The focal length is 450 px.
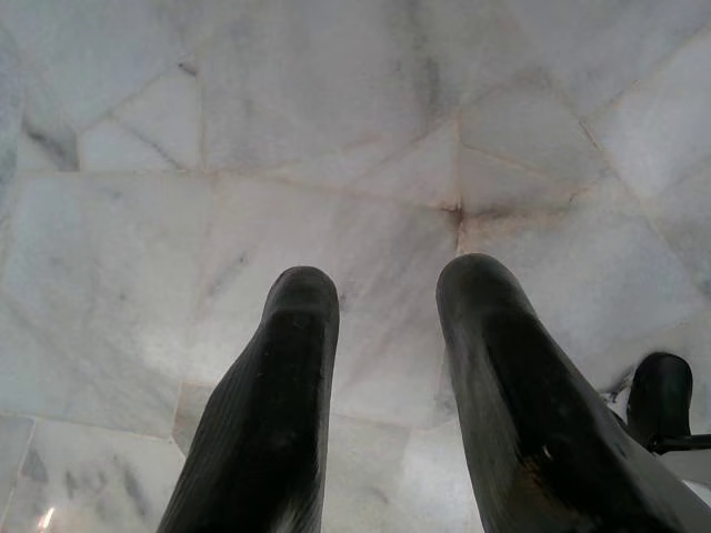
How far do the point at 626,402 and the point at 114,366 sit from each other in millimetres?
749

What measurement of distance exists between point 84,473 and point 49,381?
153 millimetres

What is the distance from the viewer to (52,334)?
70.3 cm

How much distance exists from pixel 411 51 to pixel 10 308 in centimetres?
73.5

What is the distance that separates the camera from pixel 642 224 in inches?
24.72

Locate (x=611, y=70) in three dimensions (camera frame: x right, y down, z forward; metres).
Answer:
(0.359, -0.276, 0.640)

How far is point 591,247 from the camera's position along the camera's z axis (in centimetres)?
63.1

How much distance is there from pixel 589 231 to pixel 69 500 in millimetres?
874

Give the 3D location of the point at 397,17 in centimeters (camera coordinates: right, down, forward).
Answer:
(5.5, -36.4, 66.3)

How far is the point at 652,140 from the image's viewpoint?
633 mm

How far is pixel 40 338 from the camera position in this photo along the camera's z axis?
0.705 meters

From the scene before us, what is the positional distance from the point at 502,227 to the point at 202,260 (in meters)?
0.442

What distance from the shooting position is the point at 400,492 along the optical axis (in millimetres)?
644

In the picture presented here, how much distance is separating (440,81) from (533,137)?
6.14 inches

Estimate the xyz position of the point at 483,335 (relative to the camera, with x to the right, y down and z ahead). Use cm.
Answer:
(2.0, 1.2, 7.4)

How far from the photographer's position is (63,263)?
70.3 centimetres

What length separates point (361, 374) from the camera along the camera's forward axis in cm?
65.4

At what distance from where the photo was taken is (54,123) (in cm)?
70.5
